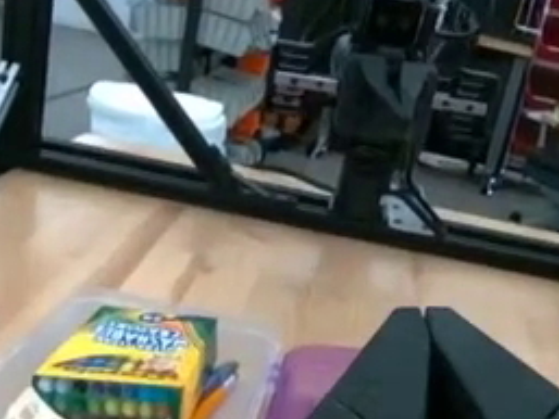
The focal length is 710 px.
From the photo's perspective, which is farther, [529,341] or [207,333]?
[529,341]

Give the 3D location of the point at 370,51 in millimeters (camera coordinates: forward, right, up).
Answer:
(551, 73, 124)

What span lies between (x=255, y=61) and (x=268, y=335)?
8.000 feet

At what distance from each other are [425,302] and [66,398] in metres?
0.349

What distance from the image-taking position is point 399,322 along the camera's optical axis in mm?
97

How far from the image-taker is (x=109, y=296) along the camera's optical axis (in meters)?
0.448

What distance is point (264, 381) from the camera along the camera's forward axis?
0.431 metres

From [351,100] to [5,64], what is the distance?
37.4 cm

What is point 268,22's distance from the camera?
272.1cm

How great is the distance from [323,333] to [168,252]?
166mm

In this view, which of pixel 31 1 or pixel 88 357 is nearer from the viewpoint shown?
pixel 88 357

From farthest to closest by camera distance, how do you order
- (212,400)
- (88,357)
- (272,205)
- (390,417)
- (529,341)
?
1. (272,205)
2. (529,341)
3. (212,400)
4. (88,357)
5. (390,417)

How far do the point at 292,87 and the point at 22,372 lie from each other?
0.288 meters

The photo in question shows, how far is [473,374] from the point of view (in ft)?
0.259

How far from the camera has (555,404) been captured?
0.228 ft

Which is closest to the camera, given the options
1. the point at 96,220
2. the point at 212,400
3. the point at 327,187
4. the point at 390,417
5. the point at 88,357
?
the point at 390,417

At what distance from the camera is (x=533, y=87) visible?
3.510 m

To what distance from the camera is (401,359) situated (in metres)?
0.084

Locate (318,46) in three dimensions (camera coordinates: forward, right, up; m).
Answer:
(0.579, 0.034, 0.133)

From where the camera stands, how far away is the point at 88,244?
0.609m

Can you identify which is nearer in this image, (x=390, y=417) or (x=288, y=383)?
(x=390, y=417)

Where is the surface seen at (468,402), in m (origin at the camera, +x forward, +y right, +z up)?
(0.074, 0.021, -0.021)

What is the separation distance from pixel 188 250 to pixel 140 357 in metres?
0.260
